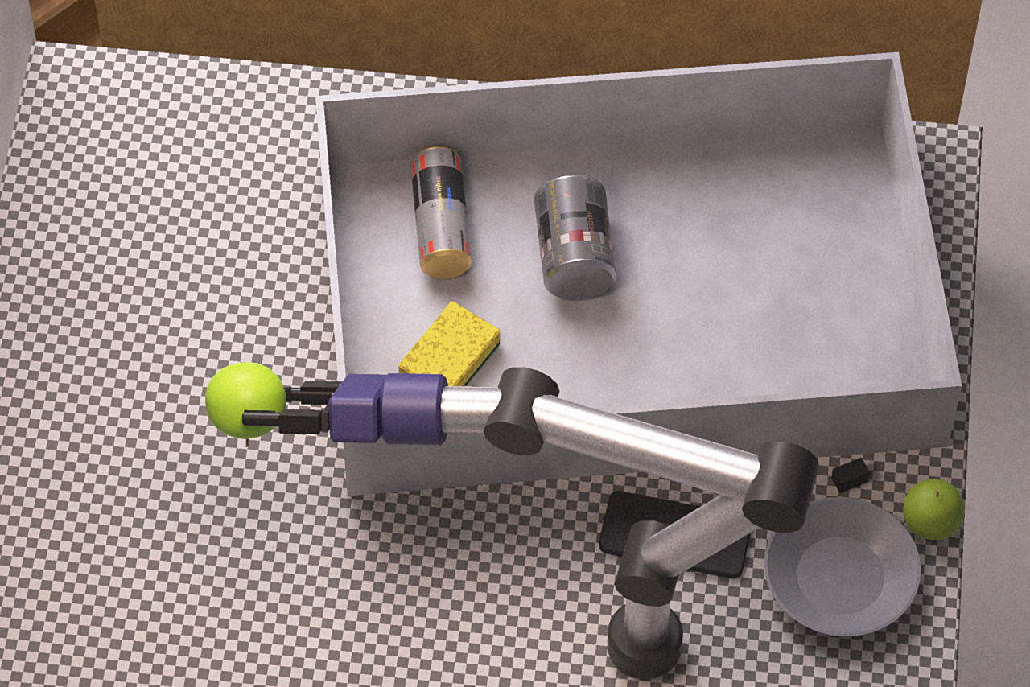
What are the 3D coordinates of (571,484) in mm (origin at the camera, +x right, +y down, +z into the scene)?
(56, 140, 3400)

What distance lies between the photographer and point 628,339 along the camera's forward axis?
3.484 metres

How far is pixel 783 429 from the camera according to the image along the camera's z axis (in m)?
3.361

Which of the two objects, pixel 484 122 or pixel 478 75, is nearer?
pixel 484 122

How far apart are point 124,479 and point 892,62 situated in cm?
89.2

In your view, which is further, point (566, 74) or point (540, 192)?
point (566, 74)

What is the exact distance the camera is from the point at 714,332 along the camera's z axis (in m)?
3.488

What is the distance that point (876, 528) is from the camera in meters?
3.360

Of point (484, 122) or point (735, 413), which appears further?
point (484, 122)

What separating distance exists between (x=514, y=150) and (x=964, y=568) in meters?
0.912

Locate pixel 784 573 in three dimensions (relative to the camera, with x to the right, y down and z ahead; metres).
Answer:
(0.262, 0.223, 3.337)

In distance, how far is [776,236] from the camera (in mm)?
3549

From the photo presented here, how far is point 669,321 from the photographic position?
11.467ft

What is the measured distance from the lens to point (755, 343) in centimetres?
348.2

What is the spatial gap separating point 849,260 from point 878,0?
0.531 metres

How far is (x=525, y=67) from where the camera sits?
4146 mm

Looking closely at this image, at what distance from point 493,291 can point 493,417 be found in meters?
0.473
